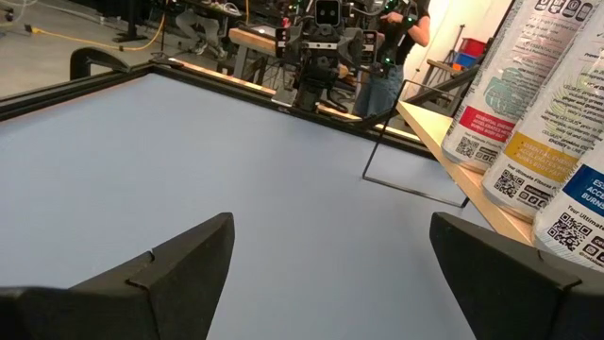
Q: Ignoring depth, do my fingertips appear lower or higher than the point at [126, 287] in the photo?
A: higher
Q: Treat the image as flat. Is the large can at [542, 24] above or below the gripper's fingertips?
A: above
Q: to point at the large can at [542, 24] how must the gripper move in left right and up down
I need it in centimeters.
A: right by 16.3 cm; up by 8.3 cm
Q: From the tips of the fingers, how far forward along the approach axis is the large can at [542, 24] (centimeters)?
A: ~15.0 cm
